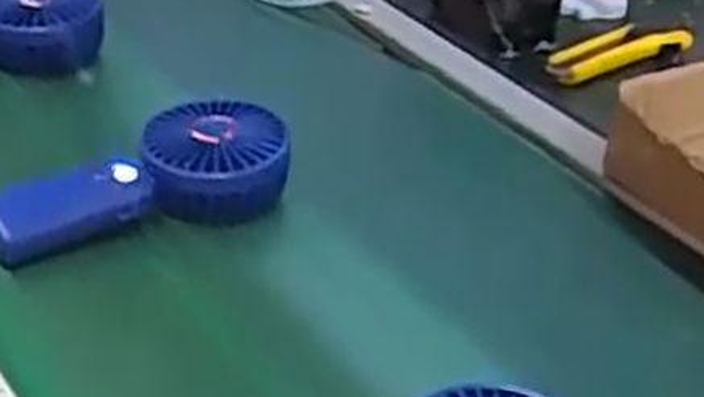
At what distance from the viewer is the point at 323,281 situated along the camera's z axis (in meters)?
0.657

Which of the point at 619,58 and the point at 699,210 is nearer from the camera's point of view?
the point at 699,210

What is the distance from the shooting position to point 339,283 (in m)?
0.659

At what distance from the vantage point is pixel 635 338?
66.8cm

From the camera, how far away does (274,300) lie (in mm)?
639

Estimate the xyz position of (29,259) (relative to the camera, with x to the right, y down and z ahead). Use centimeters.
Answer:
(-17.4, 3.3, 64.8)

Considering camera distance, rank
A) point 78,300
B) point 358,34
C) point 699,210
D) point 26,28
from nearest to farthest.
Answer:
point 78,300
point 699,210
point 26,28
point 358,34

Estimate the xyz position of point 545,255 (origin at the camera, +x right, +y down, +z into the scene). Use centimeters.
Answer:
(12.5, 3.7, 76.5)

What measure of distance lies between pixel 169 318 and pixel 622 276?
10.88 inches

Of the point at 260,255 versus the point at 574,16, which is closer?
the point at 260,255

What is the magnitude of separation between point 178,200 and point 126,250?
4.2cm

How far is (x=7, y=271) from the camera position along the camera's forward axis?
642 mm

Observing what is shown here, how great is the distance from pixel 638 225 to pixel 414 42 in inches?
10.91

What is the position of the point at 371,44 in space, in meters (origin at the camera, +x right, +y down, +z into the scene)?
(0.015, -0.121, 0.934)

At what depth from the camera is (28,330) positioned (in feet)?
2.013

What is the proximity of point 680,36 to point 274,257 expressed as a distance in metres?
0.450

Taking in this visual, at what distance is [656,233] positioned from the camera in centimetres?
74.2

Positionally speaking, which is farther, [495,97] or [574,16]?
[574,16]

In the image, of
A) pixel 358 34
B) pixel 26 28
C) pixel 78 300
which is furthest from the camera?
pixel 358 34

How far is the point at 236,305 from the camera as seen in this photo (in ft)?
2.078

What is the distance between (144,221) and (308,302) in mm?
111

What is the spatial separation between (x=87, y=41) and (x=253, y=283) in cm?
26.6

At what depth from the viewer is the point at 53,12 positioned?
80.7 centimetres
